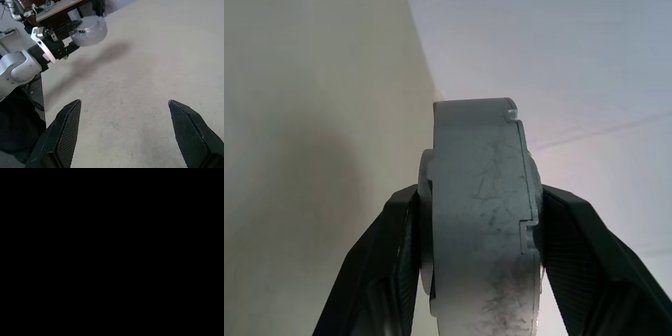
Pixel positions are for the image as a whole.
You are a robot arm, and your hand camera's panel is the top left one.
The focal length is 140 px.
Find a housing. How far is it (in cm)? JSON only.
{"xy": [88, 31], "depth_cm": 27.1}
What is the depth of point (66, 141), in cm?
7.2
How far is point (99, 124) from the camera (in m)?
0.232
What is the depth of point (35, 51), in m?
0.262
